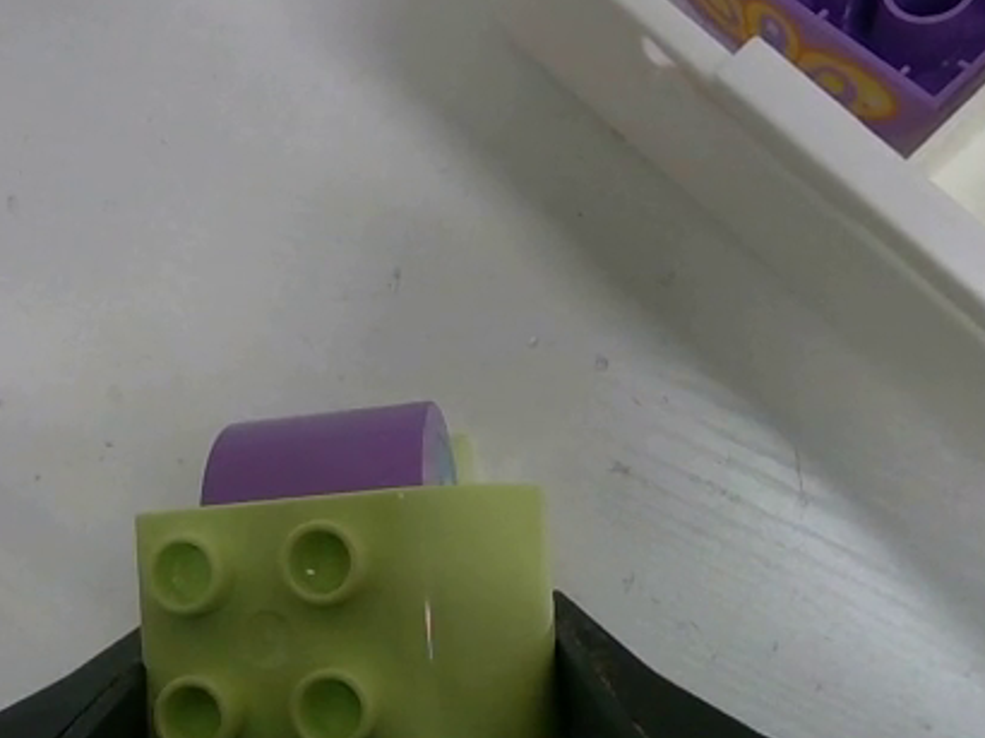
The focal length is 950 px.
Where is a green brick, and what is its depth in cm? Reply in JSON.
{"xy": [335, 635], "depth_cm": 10.7}
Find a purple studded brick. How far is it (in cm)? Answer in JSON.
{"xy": [387, 448], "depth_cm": 12.7}
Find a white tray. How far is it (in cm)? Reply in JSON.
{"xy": [926, 275], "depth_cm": 11.5}
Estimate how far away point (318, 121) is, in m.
0.193
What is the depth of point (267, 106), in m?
0.196
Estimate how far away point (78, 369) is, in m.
0.202
